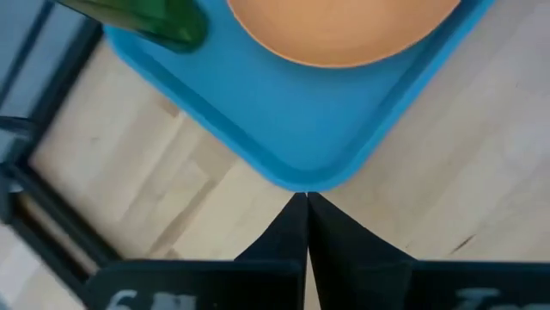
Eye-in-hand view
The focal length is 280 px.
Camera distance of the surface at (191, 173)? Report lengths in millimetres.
339 millimeters
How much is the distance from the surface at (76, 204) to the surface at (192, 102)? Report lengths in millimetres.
226 millimeters
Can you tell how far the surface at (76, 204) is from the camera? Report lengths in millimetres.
378 millimeters
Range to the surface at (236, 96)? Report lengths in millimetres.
319 millimeters
